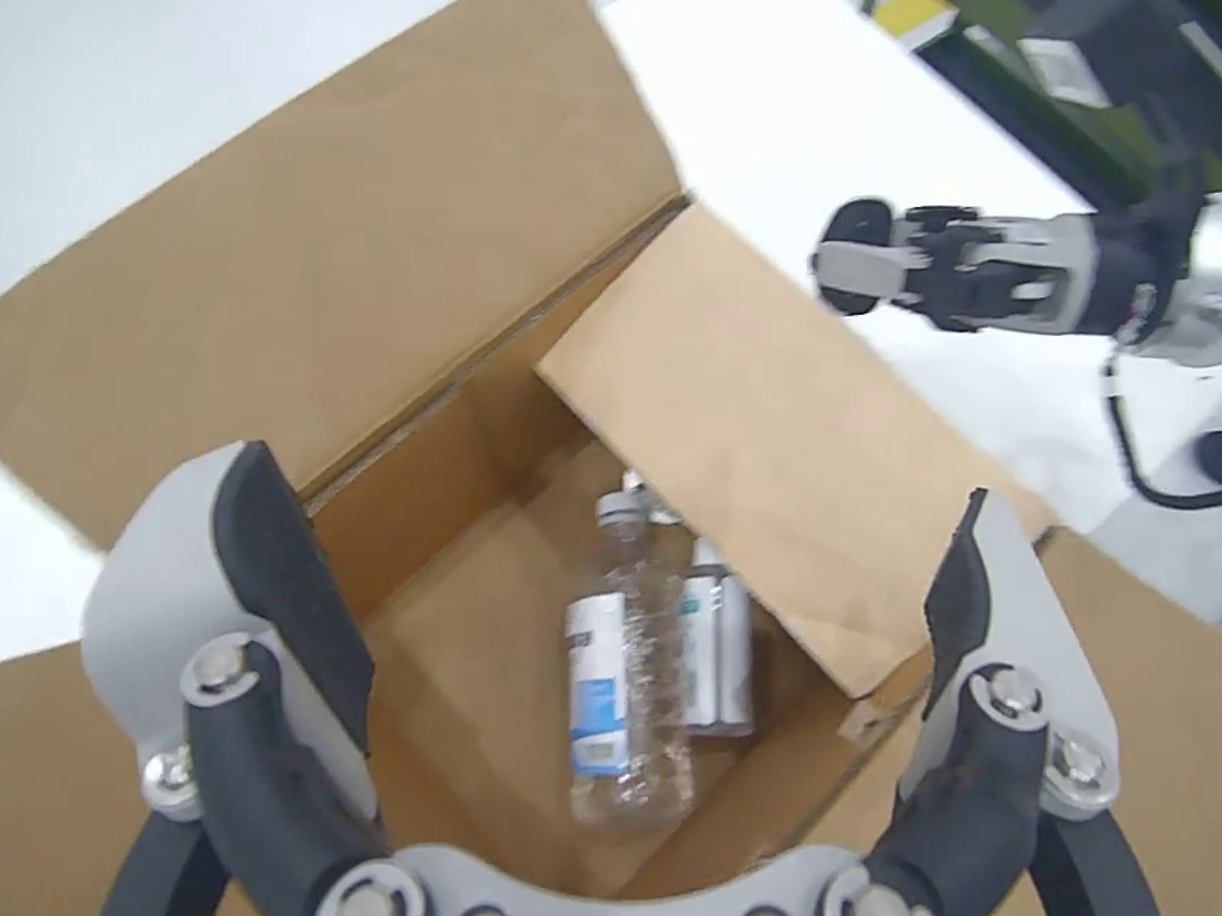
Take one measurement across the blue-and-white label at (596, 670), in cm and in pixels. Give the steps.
True span ≈ 9.4 cm
Endpoints: (594, 596), (600, 775)
Span in the image = √((600 − 594)² + (775 − 596)²) = 179 px
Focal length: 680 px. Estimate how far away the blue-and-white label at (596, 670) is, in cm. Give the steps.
Distance = focal length × true span / span in the image = 680 × 9.4 / 179 = 35.7 cm
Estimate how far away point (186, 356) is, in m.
0.26
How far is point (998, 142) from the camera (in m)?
0.57
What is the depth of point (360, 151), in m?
0.27
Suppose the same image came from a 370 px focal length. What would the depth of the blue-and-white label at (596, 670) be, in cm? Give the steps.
Distance = focal length × true span / span in the image = 370 × 9.4 / 179 = 19.4 cm
